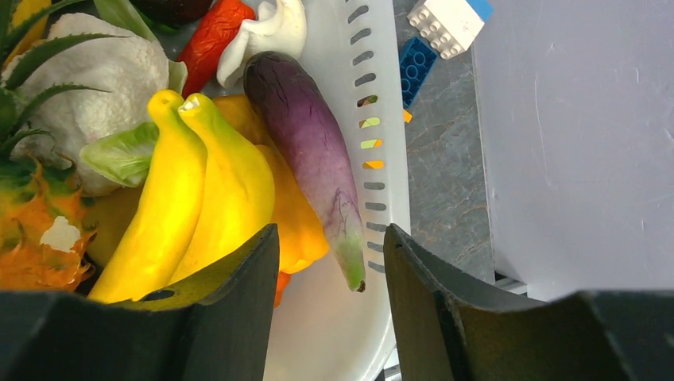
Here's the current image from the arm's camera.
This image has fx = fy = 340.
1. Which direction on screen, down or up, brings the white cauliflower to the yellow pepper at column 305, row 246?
Down.
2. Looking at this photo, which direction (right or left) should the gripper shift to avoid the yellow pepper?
Right.
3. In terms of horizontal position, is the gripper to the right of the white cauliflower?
Yes.
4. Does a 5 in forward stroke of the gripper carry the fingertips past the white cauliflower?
Yes.
